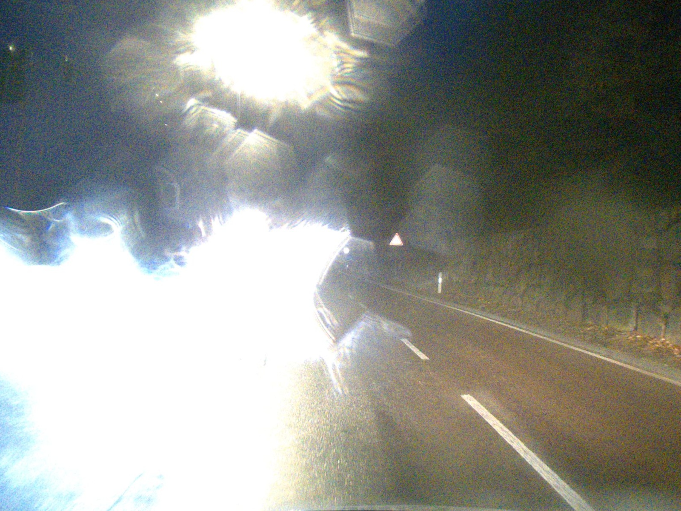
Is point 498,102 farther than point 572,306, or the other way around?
point 498,102

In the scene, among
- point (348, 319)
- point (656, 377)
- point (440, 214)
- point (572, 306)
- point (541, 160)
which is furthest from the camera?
point (440, 214)

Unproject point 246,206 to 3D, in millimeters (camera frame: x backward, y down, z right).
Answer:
(-25257, -1712, -3453)

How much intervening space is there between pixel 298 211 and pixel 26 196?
19.8 m

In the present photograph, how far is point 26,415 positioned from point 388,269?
3720 centimetres

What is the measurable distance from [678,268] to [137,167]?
12.3 meters

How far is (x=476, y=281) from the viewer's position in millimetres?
25667

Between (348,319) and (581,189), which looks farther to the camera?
(581,189)

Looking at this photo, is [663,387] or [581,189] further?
[581,189]

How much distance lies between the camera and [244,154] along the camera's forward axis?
2509cm

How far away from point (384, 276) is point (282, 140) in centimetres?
2003

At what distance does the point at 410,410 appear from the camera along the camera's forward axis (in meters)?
7.41

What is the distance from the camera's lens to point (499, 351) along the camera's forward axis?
12192 mm

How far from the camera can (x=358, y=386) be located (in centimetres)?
860

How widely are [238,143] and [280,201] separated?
8.28 feet

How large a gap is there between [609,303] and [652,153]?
815 centimetres

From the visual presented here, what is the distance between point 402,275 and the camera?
143 feet

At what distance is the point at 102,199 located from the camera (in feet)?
55.6

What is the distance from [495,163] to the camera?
38.0 meters

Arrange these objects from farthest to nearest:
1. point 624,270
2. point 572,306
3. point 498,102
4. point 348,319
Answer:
point 498,102, point 348,319, point 572,306, point 624,270

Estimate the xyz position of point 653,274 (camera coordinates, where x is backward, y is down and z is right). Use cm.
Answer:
(-1288, 33, 593)

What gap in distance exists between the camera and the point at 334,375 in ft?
30.7

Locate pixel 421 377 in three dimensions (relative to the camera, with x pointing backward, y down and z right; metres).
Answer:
(-9.36, 1.59, 1.10)
